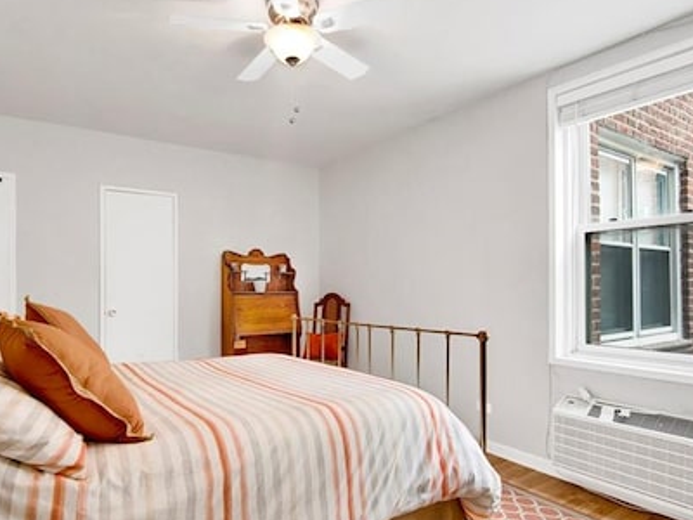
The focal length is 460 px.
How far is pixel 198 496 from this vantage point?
1149 millimetres

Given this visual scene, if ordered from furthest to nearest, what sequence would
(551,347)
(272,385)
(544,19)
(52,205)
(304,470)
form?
1. (52,205)
2. (551,347)
3. (544,19)
4. (272,385)
5. (304,470)

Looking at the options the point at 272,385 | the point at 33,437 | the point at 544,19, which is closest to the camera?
the point at 33,437

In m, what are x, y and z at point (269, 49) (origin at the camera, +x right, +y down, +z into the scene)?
(-0.36, -0.96, 2.18)

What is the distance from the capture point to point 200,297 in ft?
14.2

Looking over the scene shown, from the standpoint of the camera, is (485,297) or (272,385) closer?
(272,385)

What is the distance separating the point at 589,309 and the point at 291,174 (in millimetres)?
3154

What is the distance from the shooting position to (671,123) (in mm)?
2726

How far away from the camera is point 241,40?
2547 millimetres

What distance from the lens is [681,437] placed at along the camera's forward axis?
2232 millimetres

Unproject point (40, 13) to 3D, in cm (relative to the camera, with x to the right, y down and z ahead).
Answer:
(-148, -118, 224)

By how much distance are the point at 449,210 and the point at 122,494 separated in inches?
120

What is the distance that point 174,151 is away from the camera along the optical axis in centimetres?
426

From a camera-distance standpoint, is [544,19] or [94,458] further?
[544,19]

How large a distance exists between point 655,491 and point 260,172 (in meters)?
3.99

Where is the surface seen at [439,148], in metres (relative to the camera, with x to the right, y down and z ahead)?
(0.71, -0.87, 3.75)

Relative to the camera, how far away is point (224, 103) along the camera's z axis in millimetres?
3372

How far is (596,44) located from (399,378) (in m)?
2.80

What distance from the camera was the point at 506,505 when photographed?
2432 mm

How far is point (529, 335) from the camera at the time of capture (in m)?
3.05

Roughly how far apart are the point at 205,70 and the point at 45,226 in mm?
1944

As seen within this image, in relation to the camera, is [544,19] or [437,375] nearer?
[544,19]

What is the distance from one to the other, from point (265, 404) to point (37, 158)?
3.29 m
